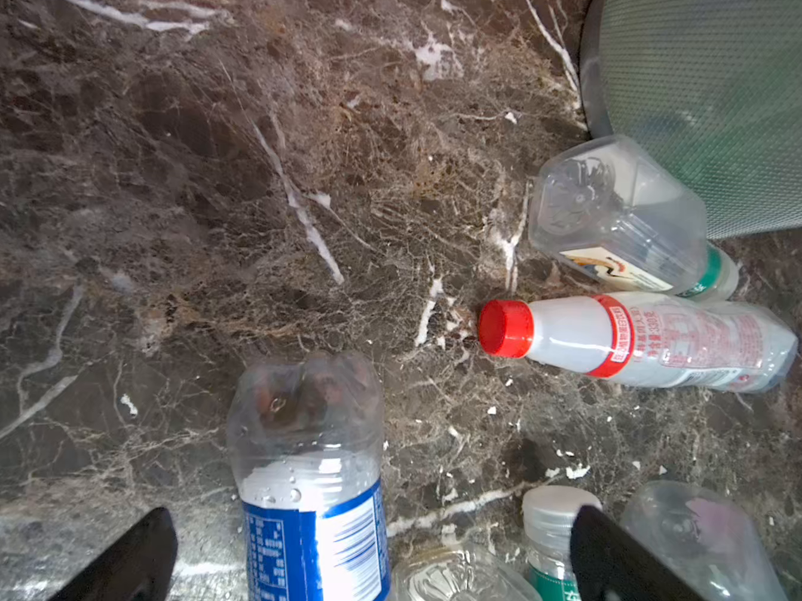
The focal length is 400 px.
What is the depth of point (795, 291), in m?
0.384
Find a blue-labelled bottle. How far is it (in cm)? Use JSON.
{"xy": [306, 413], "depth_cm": 13.9}
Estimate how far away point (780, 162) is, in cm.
21.7
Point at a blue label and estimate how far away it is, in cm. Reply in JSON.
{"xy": [311, 551], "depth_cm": 13.9}
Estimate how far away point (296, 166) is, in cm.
20.6
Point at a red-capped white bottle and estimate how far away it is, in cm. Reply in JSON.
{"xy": [629, 336], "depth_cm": 22.3}
